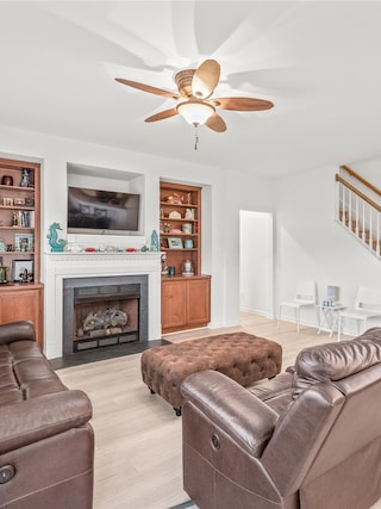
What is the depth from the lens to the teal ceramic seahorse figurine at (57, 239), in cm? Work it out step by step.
Opposite edges: (52, 223), (62, 252)
Real size across the line of sight ≈ 38.6 cm
Apparent size = √((62 − 52)² + (252 − 223)²) = 31 px
Focal length ≈ 340 px
Depth = focal length × real size ÷ apparent size = 340 × 38.6 ÷ 31 = 423.4 cm
